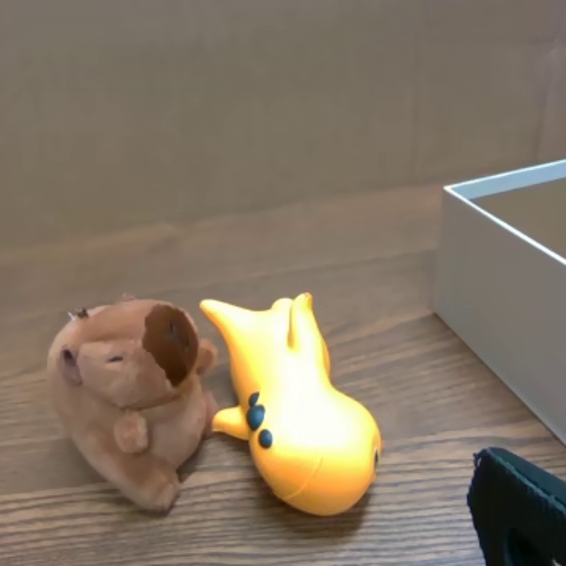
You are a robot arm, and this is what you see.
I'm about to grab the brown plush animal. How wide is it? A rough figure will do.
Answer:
Around 100 mm.
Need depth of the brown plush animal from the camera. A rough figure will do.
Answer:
Around 245 mm.
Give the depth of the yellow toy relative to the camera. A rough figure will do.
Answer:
Around 238 mm.
